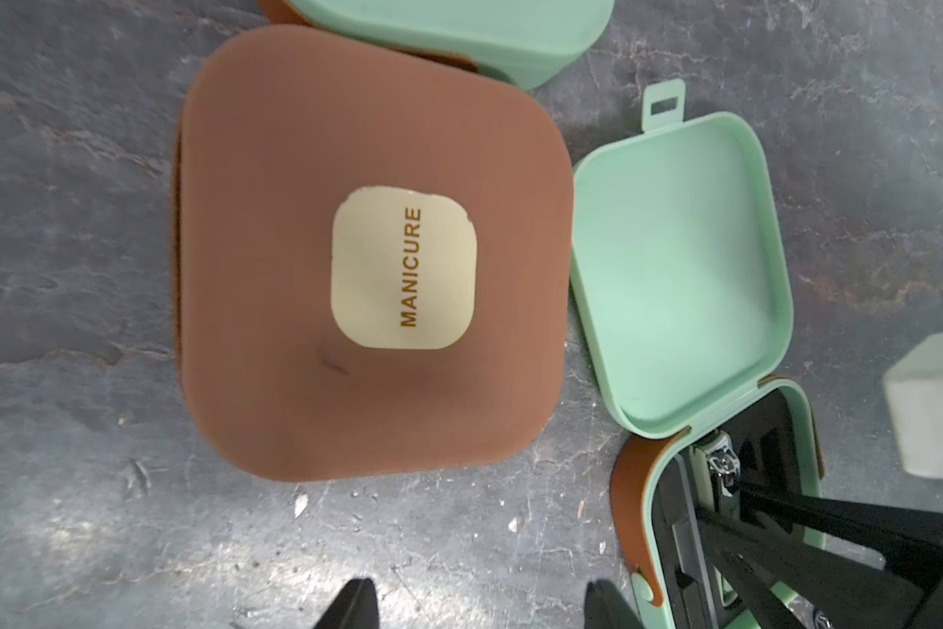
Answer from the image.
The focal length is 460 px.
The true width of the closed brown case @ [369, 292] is 4 inches.
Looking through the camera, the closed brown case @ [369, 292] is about 5 inches away.
